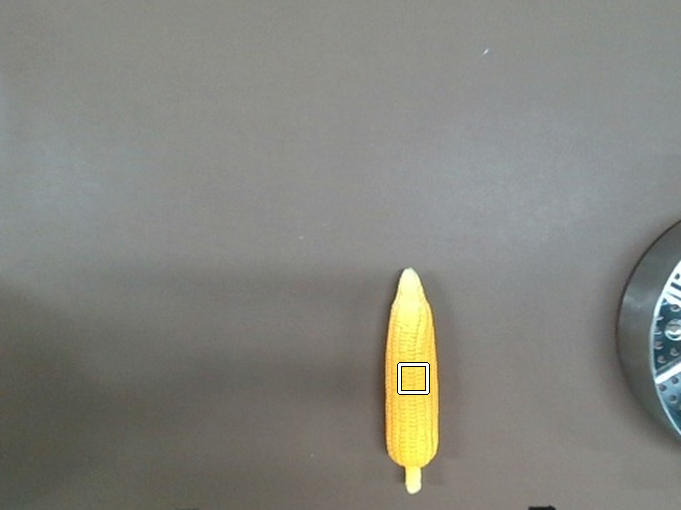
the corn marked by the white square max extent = 21 cm.
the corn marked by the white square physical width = 5 cm.
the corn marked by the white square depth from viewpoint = 48 cm.
